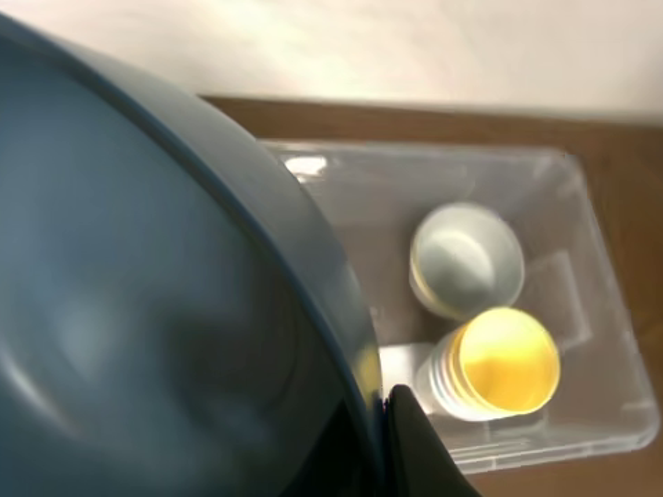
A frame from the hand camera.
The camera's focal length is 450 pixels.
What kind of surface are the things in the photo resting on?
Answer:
A brown, wood-like surface
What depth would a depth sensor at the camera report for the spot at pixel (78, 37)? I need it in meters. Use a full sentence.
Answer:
From the viewpoint of this photo, the spot at pixel (78, 37) is 0.471 m away.
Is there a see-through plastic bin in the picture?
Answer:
Yes, there is a clear plastic bin.
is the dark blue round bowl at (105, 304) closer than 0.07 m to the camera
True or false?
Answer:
False.
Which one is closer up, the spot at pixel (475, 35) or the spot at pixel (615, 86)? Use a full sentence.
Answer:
Of the spot at pixel (475, 35) and the spot at pixel (615, 86), nearest the camera position is the spot at pixel (475, 35).
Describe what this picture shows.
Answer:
A large dark blue-grey rounded object, held at the dark gripper tips, fills the left side in front of a clear plastic bin holding a yellow cup-like item and a pale one.
